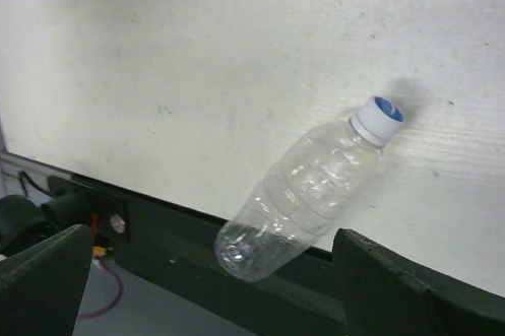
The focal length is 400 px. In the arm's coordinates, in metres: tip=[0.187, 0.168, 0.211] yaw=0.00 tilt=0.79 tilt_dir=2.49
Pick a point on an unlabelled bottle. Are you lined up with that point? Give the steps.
Unlabelled bottle: at (307, 202)
Where the gripper would land if it went straight down: (369, 133)
Offset right in the picture ≈ -0.034 m
Offset up in the picture ≈ -0.059 m
Picture right, in the arm's axes = (cos(yaw), sin(yaw)) = (cos(0.00), sin(0.00)) = (1.000, 0.000)
Picture up, in the arm's axes = (-sin(yaw), cos(yaw)) = (0.000, 1.000)
Move = offset right · picture right + offset up · picture up = -0.034 · (1.000, 0.000) + (-0.059) · (0.000, 1.000) = (-0.034, -0.059) m
Goal = tip + move = (0.187, 0.168) + (-0.034, -0.059) = (0.153, 0.109) m
Distance to move = √((-0.034)² + (-0.059)²) = 0.068 m
Lined up (within 0.02 m)? 0.068 ≥ 0.02, so no
